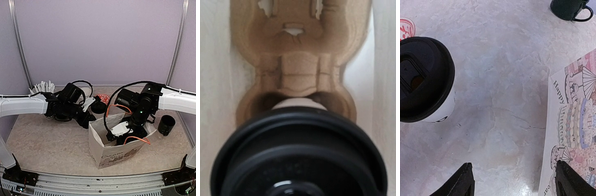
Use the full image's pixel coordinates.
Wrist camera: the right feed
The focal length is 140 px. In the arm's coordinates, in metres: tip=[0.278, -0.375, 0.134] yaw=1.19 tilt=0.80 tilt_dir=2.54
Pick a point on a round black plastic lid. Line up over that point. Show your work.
Round black plastic lid: pixel (417, 78)
Spot straight below the gripper: (496, 156)
Error right in the image ≈ -0.081 m
Error up in the image ≈ 0.069 m
Image right, in the arm's axes = (cos(yaw), sin(yaw)) = (cos(1.19), sin(1.19)) = (0.372, 0.928)
Image up, in the arm's axes = (-sin(yaw), cos(yaw)) = (-0.928, 0.372)
Move = error right × image right + error up × image up = -0.081 × (0.372, 0.928) + 0.069 × (-0.928, 0.372) = (-0.094, -0.050) m
Target = tip + move = (0.278, -0.375) + (-0.094, -0.050) = (0.184, -0.425) m
Length of the move = √((-0.094)² + (-0.050)²) = 0.106 m
Lined up before the move (within 0.02 m)? 0.106 ≥ 0.02, so no
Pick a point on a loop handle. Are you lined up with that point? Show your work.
Loop handle: pixel (591, 14)
Spot straight below the gripper: (496, 156)
Error right in the image ≈ 0.231 m
Error up in the image ≈ 0.316 m
Image right, in the arm's axes = (cos(yaw), sin(yaw)) = (cos(1.19), sin(1.19)) = (0.372, 0.928)
Image up, in the arm's axes = (-sin(yaw), cos(yaw)) = (-0.928, 0.372)
Move = error right × image right + error up × image up = 0.231 × (0.372, 0.928) + 0.316 × (-0.928, 0.372) = (-0.207, 0.332) m
Target = tip + move = (0.278, -0.375) + (-0.207, 0.332) = (0.071, -0.043) m
Length of the move = √((-0.207)² + 0.332²) = 0.391 m
Lined up (within 0.02 m)? 0.391 ≥ 0.02, so no
